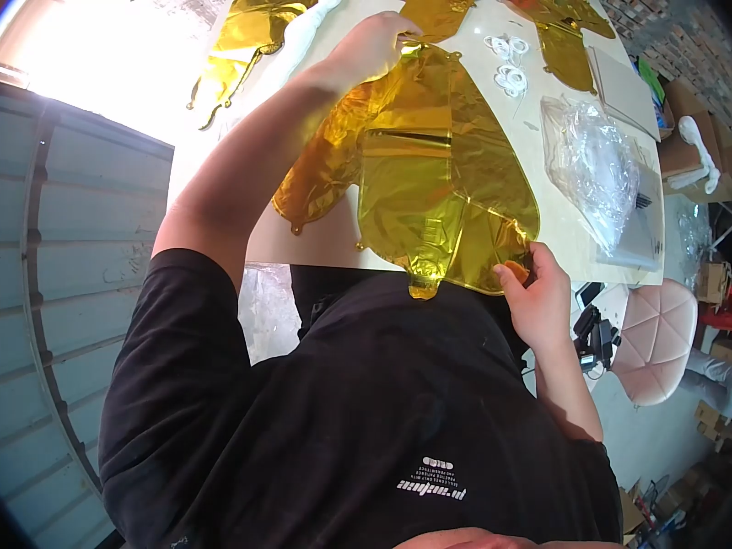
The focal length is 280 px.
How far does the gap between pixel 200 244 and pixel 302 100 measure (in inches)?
7.54

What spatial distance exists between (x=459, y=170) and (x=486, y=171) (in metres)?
0.042

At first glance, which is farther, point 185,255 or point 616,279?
point 616,279

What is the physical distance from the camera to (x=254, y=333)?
1.319 m

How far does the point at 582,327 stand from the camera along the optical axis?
0.671 meters

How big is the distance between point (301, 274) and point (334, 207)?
255mm

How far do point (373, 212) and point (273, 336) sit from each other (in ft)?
3.590

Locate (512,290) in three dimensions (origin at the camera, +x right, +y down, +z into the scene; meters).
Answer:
(0.183, 0.021, 0.317)

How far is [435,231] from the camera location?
0.373 meters

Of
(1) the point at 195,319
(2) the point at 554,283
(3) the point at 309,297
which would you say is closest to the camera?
(1) the point at 195,319

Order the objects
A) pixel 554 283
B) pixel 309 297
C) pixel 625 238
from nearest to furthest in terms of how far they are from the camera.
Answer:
pixel 554 283
pixel 625 238
pixel 309 297

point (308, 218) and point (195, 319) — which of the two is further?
point (308, 218)

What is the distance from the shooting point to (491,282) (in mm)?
360

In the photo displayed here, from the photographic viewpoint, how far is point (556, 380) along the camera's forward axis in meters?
0.284

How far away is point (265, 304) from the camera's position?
4.229ft

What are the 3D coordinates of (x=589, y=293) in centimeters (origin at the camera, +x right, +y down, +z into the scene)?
(68.7, 6.6, 66.3)

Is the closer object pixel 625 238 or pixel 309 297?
pixel 625 238

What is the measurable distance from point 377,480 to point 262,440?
3.42 inches

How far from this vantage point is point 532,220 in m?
0.360

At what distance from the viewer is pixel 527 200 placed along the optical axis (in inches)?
14.06

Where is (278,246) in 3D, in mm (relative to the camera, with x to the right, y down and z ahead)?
(-127, -40, 395)

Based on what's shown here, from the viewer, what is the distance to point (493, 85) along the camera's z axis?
0.339 meters

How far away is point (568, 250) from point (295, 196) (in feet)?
1.401
